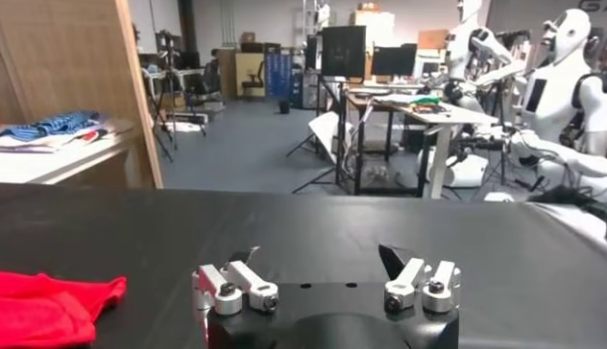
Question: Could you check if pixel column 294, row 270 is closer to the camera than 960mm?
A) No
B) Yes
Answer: B)

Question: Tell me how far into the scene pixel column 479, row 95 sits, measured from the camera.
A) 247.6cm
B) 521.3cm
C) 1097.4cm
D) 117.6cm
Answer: A)

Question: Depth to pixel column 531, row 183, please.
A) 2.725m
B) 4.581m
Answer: A)

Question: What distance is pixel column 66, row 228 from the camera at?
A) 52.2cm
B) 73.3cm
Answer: A)

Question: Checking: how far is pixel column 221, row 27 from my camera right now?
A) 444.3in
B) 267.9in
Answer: B)

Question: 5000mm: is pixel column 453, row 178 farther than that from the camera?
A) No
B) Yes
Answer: A)

